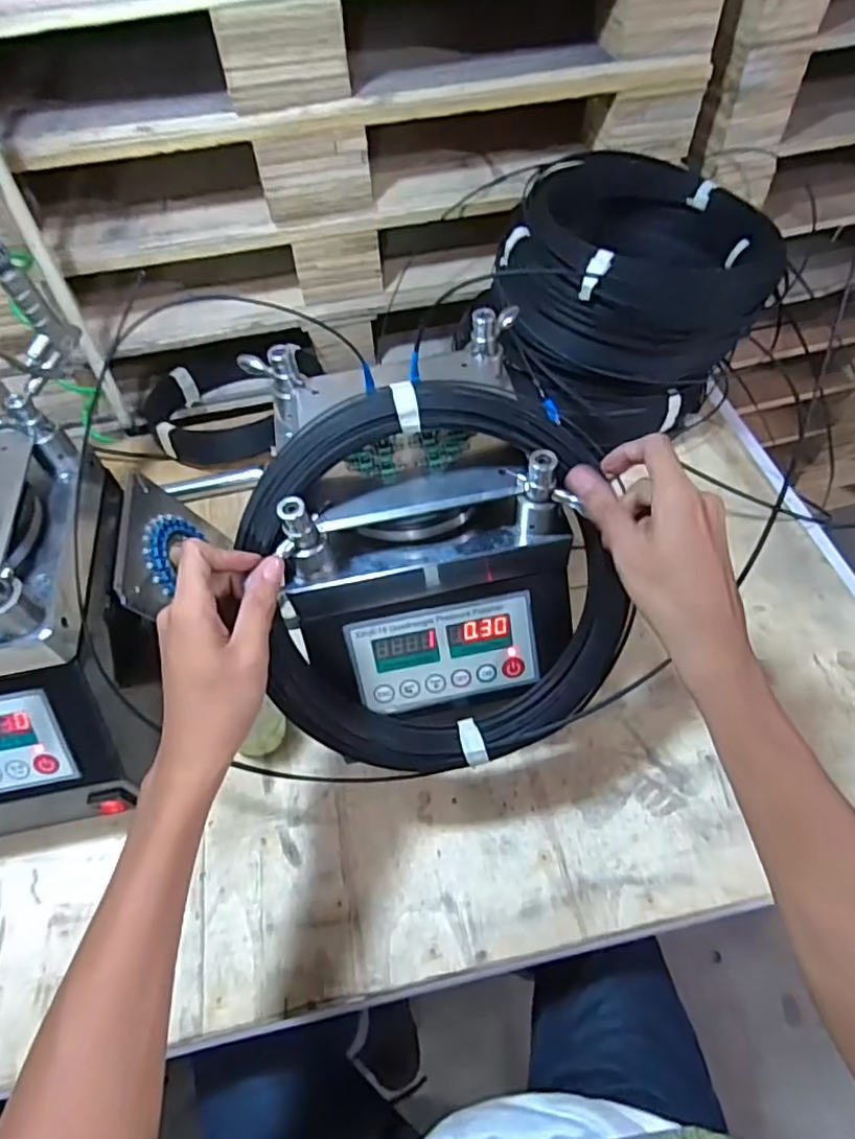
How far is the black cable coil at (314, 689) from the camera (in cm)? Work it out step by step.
Edges: (237, 546), (601, 546)
Real span: about 27.7 cm
Span in the image = 601 - 237 = 364 px
Focal length: about 630 px
Distance from the camera = focal length * real span / span in the image = 630 * 27.7 / 364 = 47.9 cm
